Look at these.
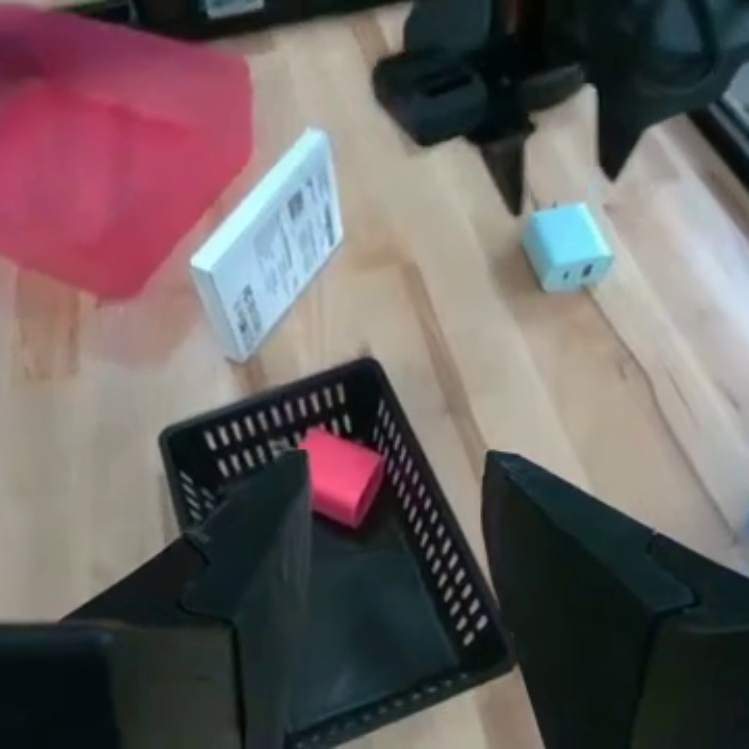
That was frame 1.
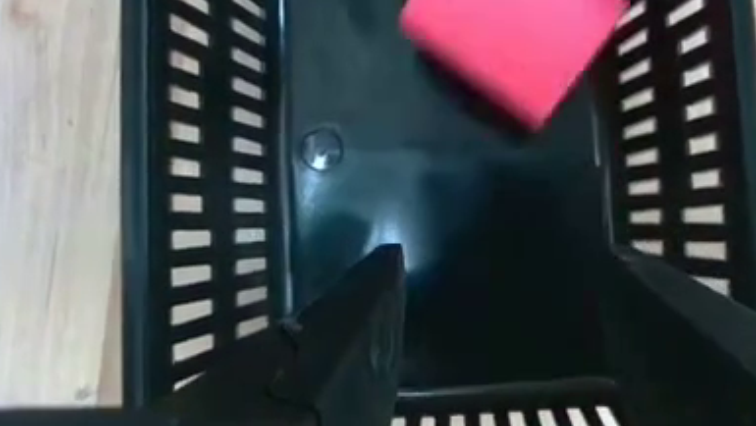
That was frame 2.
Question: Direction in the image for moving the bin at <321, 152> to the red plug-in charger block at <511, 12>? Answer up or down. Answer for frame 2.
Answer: up

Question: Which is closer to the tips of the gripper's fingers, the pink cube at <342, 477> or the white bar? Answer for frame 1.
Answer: the pink cube

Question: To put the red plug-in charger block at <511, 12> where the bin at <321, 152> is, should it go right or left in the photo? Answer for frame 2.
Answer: left

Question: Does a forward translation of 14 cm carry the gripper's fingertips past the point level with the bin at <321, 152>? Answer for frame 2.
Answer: yes

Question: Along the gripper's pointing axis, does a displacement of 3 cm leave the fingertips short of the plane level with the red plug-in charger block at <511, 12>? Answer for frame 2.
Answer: yes

